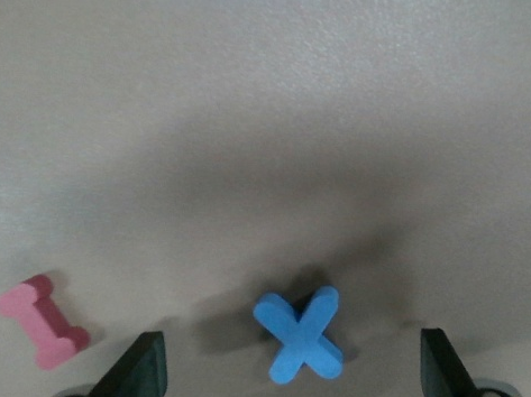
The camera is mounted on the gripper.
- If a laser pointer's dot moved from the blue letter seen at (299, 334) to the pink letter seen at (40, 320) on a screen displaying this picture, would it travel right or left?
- left
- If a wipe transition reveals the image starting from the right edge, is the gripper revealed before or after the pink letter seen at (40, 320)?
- before
